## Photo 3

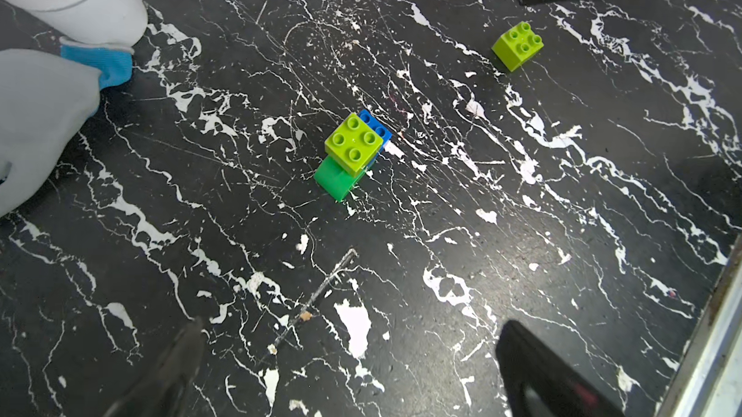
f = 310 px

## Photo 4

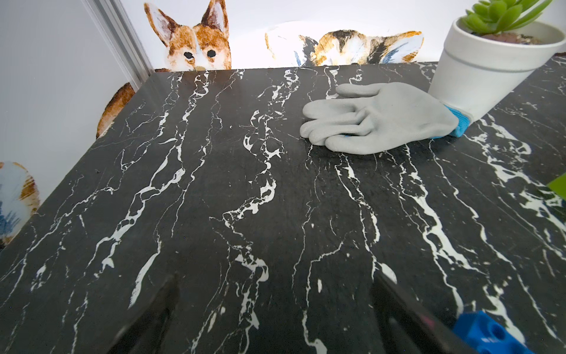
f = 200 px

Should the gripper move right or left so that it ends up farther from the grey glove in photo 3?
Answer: right
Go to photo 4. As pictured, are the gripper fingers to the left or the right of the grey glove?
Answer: left
